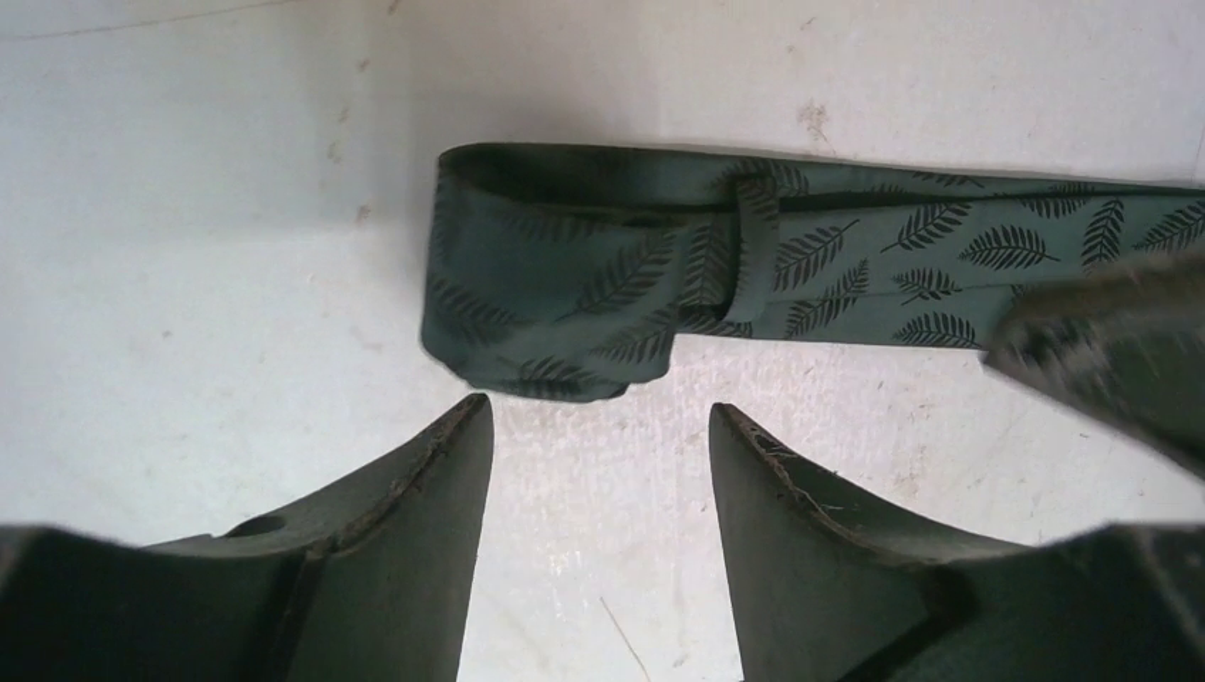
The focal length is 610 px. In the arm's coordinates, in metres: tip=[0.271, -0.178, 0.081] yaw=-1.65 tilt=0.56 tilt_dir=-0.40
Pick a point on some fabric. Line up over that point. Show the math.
Fabric: at (608, 249)
Where the gripper would land: (577, 366)
Error right in the picture ≈ 0.007 m
Error up in the picture ≈ 0.037 m
Picture right, in the arm's axes = (cos(yaw), sin(yaw)) = (cos(-1.65), sin(-1.65)) = (-0.079, -0.997)
Picture up, in the arm's axes = (-sin(yaw), cos(yaw)) = (0.997, -0.079)
Move = error right × picture right + error up × picture up = 0.007 × (-0.079, -0.997) + 0.037 × (0.997, -0.079) = (0.036, -0.010) m
Target = tip + move = (0.271, -0.178) + (0.036, -0.010) = (0.307, -0.188) m
Length of the move = √(0.036² + (-0.010)²) = 0.037 m
Already lined up (within 0.02 m)? 0.037 ≥ 0.02, so no
